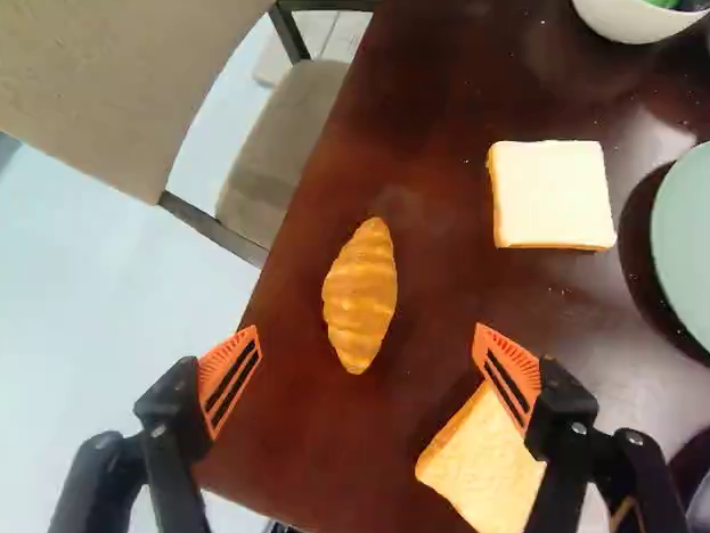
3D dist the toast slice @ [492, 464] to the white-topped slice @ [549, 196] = 0.26 metres
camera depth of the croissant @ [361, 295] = 0.23 metres
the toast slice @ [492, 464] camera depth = 0.22 metres
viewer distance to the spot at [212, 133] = 1.14 metres
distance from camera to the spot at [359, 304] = 0.23 metres
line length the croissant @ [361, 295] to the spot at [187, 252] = 1.06 metres
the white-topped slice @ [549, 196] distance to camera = 0.26 metres
